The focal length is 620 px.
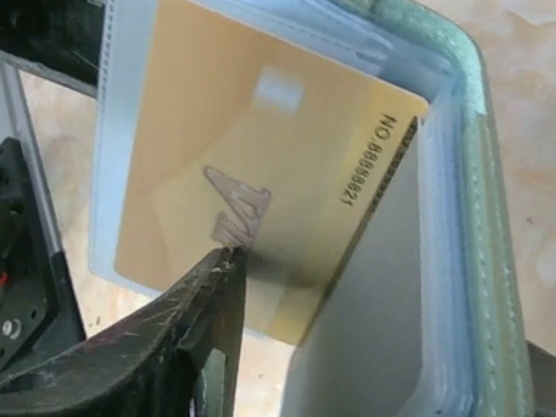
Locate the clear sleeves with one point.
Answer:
(128, 115)

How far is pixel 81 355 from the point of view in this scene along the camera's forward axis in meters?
0.088

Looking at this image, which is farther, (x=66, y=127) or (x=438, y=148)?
(x=66, y=127)

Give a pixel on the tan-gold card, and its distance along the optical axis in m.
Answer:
[266,174], 0.129 m

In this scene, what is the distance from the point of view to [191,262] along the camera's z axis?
0.151m

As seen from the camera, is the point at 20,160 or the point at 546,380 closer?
the point at 546,380

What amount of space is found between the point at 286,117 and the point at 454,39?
35 mm

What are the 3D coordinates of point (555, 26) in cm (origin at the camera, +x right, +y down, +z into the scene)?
(11.4, -7.5, 24.4)

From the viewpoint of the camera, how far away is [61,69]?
16.3cm

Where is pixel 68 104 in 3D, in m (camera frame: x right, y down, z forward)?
(-0.170, -0.086, 0.519)

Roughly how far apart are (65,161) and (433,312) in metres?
0.461

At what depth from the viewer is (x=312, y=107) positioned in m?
0.117

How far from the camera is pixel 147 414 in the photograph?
0.226 ft

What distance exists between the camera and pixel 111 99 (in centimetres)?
13.1

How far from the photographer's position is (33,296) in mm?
442

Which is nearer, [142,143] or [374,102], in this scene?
[374,102]

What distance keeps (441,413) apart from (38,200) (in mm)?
478

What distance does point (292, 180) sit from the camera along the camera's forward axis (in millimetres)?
128

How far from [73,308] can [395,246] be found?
36.1cm
